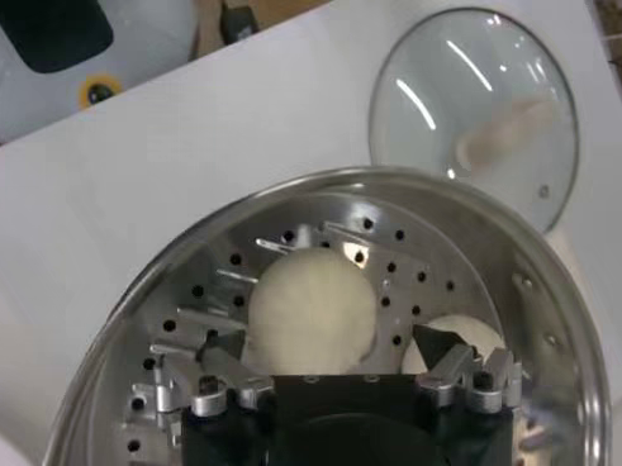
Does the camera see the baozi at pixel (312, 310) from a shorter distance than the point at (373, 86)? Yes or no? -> Yes
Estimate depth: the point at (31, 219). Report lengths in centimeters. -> Estimated at 34 cm.
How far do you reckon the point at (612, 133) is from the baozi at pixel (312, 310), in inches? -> My estimate is 21 in.
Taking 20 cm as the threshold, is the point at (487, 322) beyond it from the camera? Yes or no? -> Yes
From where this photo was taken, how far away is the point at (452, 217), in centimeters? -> Estimated at 26 cm.
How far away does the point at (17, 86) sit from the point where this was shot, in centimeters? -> It's roughly 78 cm from the lens.
